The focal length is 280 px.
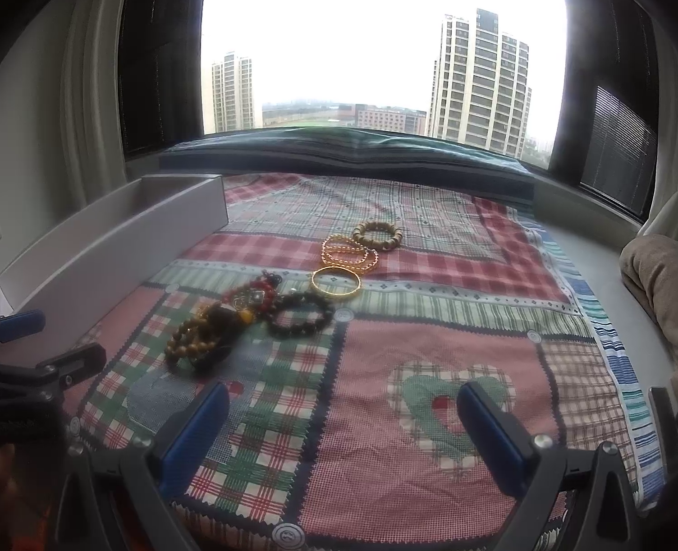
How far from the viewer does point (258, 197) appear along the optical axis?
24.45 inches

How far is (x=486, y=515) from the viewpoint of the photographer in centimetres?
12.9

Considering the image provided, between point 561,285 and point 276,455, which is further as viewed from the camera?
point 561,285

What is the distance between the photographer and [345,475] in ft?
0.554

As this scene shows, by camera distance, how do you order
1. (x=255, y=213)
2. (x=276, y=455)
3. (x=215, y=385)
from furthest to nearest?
1. (x=255, y=213)
2. (x=276, y=455)
3. (x=215, y=385)

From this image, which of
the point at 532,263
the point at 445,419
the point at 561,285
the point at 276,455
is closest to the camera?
the point at 276,455

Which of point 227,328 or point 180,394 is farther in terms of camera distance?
point 227,328

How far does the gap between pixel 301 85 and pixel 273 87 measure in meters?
0.097

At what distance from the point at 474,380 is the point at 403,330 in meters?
0.096

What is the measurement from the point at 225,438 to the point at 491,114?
1019 millimetres

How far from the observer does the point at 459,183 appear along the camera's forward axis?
664mm

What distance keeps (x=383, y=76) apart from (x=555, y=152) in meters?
0.615

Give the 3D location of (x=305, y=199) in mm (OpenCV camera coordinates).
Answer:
(-75, -169, 603)

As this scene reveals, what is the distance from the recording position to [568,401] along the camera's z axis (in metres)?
0.201

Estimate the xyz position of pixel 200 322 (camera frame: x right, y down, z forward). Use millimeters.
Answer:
(-149, 48, 268)

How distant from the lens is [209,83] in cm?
76.6

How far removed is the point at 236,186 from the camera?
0.692 metres

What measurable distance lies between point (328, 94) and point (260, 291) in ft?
2.476

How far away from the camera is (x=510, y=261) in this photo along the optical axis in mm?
423

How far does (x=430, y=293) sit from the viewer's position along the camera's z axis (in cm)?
34.9

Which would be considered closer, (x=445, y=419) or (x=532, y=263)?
(x=445, y=419)

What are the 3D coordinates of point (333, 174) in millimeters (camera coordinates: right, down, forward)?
(-15, -272, 711)

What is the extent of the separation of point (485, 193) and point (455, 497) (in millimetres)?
716
